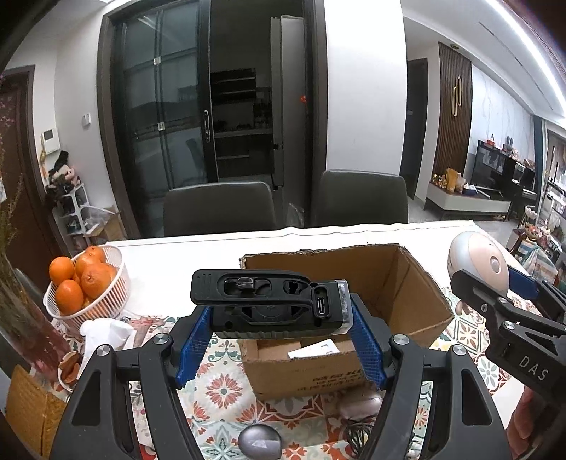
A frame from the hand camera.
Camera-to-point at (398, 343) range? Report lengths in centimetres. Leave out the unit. 6.7
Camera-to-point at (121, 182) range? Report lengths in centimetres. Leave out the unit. 128.3
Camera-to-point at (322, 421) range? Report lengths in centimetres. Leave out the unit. 21.1
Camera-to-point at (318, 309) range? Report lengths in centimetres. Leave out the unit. 9.3
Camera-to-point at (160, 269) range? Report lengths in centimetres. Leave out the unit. 47.9
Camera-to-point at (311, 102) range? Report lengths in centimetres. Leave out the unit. 119.6
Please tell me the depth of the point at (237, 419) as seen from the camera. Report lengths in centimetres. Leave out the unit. 21.5
